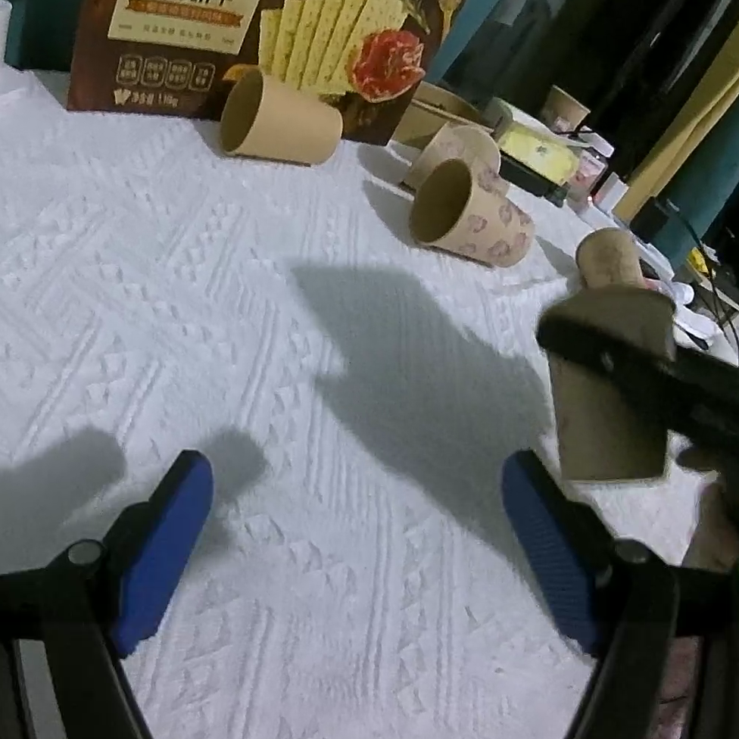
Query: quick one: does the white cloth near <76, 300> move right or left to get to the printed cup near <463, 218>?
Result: right
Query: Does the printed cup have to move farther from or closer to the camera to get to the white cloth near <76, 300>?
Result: closer
